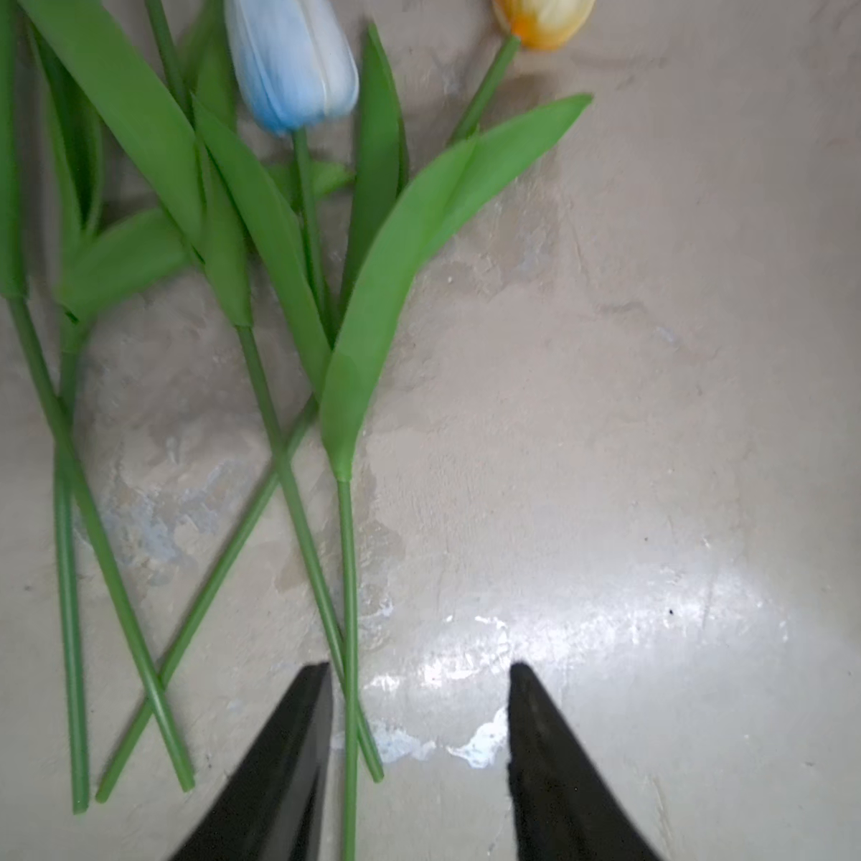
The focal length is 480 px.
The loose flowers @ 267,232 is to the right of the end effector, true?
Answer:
no
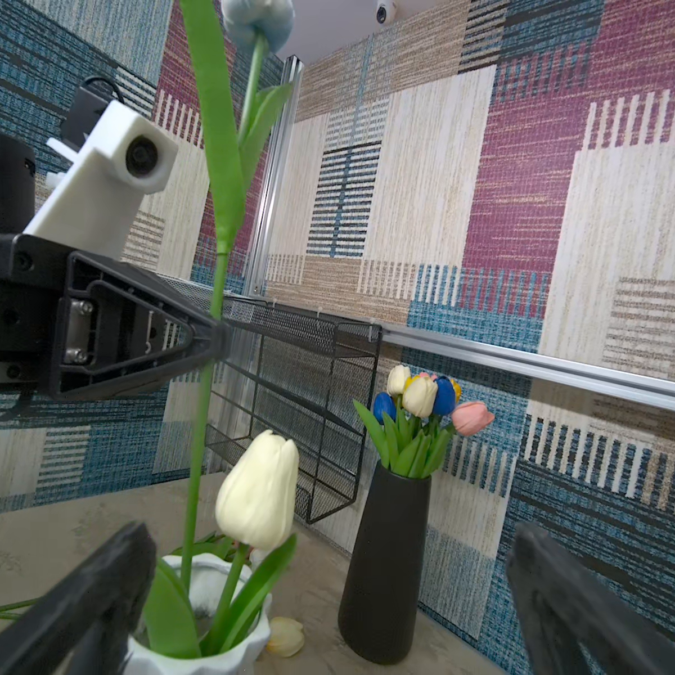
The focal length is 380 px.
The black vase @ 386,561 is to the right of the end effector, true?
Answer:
yes
